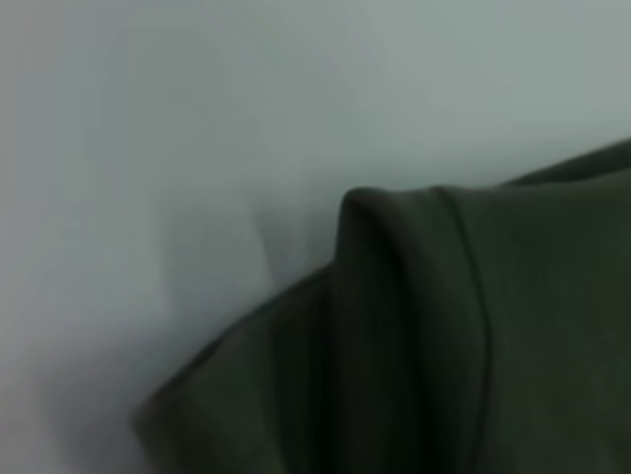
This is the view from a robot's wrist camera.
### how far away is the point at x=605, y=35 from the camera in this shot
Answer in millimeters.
I'd say 304mm.

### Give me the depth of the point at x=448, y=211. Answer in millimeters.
The depth is 219mm.

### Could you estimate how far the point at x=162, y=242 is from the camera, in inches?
That's 8.2in.

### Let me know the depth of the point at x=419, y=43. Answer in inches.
10.4in, roughly.

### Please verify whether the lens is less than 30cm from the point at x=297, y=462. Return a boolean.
True

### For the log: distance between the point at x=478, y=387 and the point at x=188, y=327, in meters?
They're about 0.050m apart.

